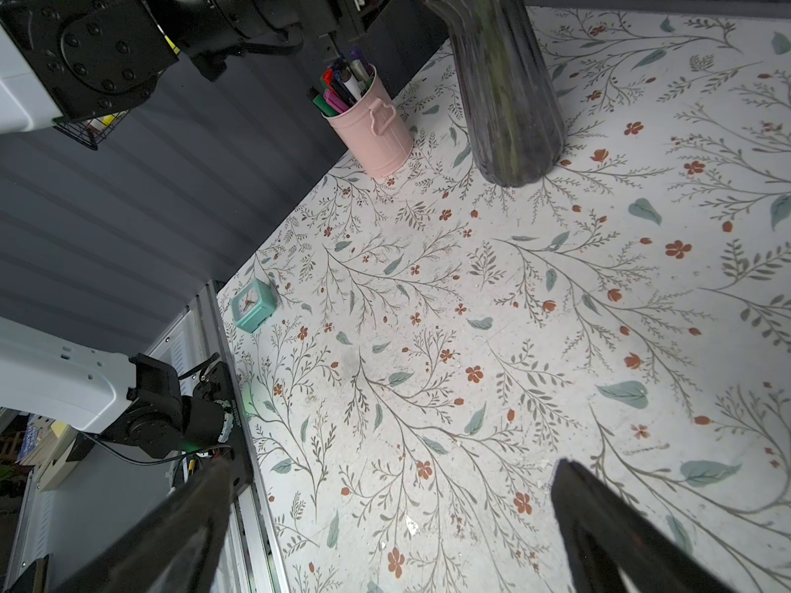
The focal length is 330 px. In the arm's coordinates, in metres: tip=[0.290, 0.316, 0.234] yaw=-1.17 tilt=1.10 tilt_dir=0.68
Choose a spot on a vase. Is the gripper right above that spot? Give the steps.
Vase: pixel (508, 97)
Going straight down, the gripper lands at: (532, 503)
Error right in the image ≈ 0.057 m (as if seen from straight overhead; perspective puts the point's pixel left of the landing spot)
Error up in the image ≈ 0.302 m
Image right, in the arm's axes = (cos(yaw), sin(yaw)) = (cos(-1.17), sin(-1.17)) = (0.390, -0.921)
Image up, in the arm's axes = (-sin(yaw), cos(yaw)) = (0.921, 0.390)
Move = error right * image right + error up * image up = 0.057 * (0.390, -0.921) + 0.302 * (0.921, 0.390) = (0.300, 0.065) m
Goal = tip + move = (0.290, 0.316) + (0.300, 0.065) = (0.590, 0.381) m
Length of the move = sqrt(0.300^2 + 0.065^2) = 0.307 m
Lined up (within 0.02 m)? 0.307 >= 0.02, so no
